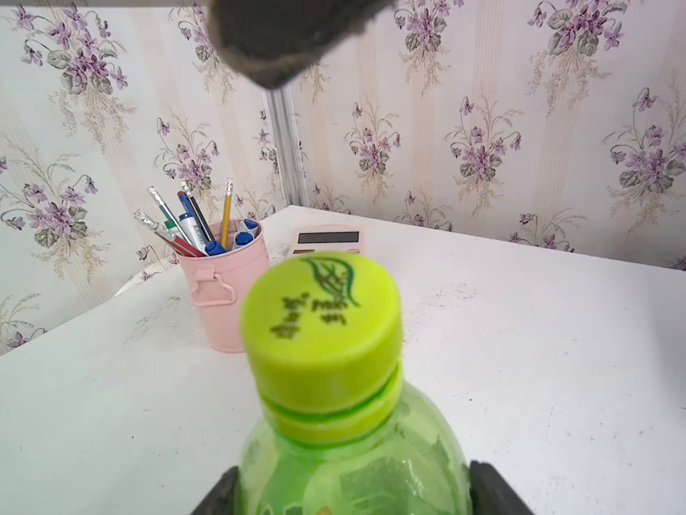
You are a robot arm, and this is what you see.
Q1. For a student exercise: find the displacement, in the gripper frame, from the fingertips to the round screw cap @ [321, 323].
A1. Left by 0.008 m, up by 0.054 m, back by 0.009 m

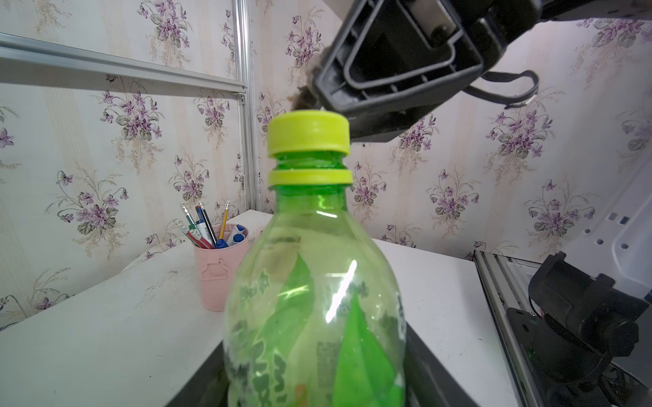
Q2. For a student exercise: find the displacement, in the gripper frame, from the fingertips to the yellow-green cap @ [309, 132].
A2. Left by 0.004 m, up by 0.074 m, forward by 0.012 m

